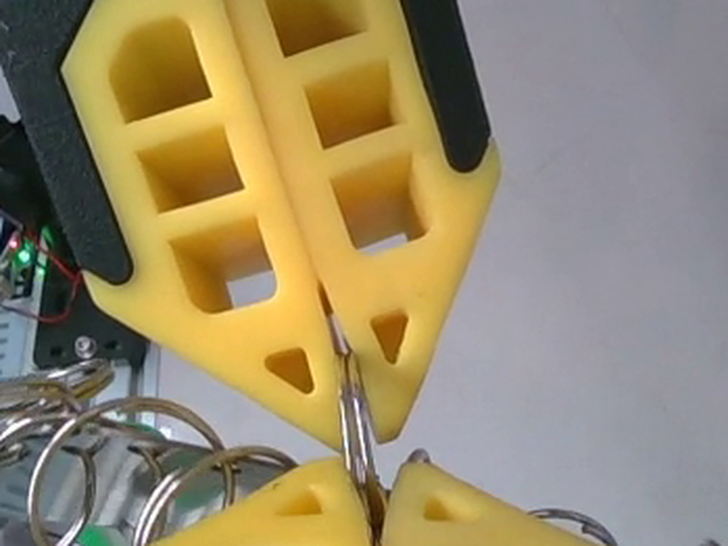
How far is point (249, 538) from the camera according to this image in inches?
2.97

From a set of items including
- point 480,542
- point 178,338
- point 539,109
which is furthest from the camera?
point 539,109

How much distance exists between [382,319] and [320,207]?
1.5cm

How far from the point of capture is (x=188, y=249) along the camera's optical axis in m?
0.096

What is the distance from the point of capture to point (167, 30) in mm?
91

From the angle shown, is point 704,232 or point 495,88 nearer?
point 704,232

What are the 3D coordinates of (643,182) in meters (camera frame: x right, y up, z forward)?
(0.191, 0.062, 0.555)

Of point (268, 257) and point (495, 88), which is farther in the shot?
point (495, 88)

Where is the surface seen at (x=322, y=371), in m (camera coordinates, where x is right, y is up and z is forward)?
(-0.005, -0.011, 0.097)

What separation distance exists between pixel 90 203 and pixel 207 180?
1.5 cm

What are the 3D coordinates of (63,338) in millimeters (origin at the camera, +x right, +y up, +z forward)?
(-189, -41, 522)

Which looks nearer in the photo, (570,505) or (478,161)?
(478,161)

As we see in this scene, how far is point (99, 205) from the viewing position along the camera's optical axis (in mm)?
91

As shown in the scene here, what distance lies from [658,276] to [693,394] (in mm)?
80

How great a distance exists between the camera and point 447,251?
0.096 m

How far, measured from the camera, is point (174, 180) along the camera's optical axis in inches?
3.87

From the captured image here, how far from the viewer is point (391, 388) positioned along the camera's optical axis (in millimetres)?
98

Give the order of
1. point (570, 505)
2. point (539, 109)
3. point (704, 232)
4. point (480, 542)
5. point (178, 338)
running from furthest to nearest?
point (539, 109)
point (704, 232)
point (570, 505)
point (178, 338)
point (480, 542)

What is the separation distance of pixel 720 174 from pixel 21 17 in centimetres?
54.5

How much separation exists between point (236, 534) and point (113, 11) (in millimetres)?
56

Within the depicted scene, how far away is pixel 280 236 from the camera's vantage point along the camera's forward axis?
0.094 meters

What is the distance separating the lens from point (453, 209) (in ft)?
0.311

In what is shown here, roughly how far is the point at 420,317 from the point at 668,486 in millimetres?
409
